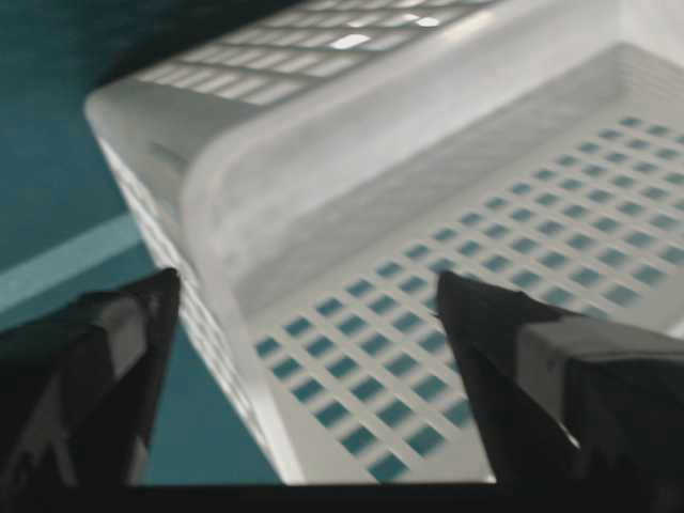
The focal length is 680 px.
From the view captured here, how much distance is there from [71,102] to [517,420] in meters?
0.180

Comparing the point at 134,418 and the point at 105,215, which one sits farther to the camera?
the point at 105,215

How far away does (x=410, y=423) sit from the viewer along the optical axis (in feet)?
0.753

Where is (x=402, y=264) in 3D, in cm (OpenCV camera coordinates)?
(3.2, 0.5, 30.1)

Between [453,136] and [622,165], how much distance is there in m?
0.079

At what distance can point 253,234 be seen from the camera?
0.283 meters

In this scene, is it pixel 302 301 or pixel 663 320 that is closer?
pixel 663 320

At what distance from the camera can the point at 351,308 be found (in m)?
0.286

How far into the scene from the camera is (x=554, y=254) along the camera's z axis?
0.281 metres

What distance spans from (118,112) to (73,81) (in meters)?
0.047

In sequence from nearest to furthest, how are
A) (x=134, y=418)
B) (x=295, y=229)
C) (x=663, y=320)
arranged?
(x=134, y=418) → (x=663, y=320) → (x=295, y=229)

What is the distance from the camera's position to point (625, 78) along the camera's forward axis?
13.98 inches

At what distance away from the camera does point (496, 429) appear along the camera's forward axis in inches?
5.41

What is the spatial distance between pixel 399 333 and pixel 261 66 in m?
0.124

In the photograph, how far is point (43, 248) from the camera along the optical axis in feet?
0.803

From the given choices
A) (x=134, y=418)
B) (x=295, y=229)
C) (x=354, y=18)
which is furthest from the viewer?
(x=295, y=229)

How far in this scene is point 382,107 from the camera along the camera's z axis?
0.290m

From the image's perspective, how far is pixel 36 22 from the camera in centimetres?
21.7

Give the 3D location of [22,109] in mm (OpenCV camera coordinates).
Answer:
(-100, -47, 224)

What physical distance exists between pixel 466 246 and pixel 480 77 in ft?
0.262

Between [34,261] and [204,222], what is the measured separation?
14.4cm

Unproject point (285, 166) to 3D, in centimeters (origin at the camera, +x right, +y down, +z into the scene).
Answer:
(-1.7, -3.5, 27.7)

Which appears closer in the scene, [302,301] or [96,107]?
[96,107]
